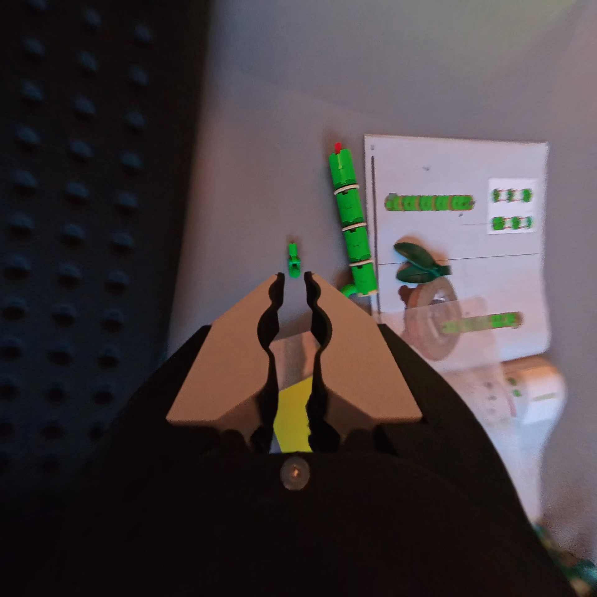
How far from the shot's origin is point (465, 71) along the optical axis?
0.657 feet

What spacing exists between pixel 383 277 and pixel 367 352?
131 mm

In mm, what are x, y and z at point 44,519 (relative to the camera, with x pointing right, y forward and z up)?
(-147, 145, -128)

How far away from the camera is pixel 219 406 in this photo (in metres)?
0.07

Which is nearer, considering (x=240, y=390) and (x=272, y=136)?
(x=240, y=390)

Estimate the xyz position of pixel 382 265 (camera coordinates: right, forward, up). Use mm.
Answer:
(67, 200, 26)

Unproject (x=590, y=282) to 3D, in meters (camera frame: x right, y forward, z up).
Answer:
(0.292, 0.250, 0.016)

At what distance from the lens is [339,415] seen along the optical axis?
0.228ft

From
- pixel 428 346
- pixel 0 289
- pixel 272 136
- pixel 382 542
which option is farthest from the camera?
pixel 428 346

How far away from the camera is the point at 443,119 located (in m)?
0.20

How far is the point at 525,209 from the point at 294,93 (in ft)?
0.73

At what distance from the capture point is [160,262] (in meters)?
0.15

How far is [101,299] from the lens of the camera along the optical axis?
0.14m

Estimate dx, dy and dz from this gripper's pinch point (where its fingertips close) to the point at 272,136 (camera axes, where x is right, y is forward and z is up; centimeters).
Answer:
(-1.6, 1.9, 9.9)

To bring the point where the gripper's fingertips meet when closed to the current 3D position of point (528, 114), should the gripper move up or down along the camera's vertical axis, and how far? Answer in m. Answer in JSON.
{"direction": "up", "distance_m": 0.146}

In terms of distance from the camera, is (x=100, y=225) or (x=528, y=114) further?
(x=528, y=114)

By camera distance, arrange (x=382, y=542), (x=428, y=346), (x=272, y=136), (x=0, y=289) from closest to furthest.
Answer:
(x=382, y=542)
(x=0, y=289)
(x=272, y=136)
(x=428, y=346)

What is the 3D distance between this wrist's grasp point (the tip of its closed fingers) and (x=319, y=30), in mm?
174

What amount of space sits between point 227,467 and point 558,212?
0.34m

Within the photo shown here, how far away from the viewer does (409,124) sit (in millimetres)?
194

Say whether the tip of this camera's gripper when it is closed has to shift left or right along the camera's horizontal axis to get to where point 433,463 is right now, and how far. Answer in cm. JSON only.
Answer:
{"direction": "right", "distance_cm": 3.1}

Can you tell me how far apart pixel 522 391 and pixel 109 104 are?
1.185 ft

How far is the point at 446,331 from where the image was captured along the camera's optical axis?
0.710 feet

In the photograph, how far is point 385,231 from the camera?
198 millimetres

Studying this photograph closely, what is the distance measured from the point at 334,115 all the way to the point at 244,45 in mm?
71

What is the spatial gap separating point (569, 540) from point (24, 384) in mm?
523
